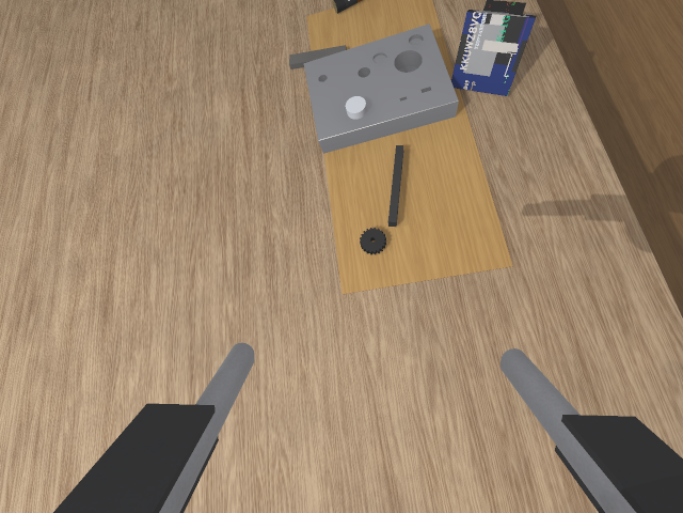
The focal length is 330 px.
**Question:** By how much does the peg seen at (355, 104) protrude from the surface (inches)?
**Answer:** ~0.5 inches

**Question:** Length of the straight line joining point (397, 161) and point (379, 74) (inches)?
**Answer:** ~5.4 inches

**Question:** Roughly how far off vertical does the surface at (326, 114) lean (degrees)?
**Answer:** ~90 deg

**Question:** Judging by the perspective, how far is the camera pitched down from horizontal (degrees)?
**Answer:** ~70 deg

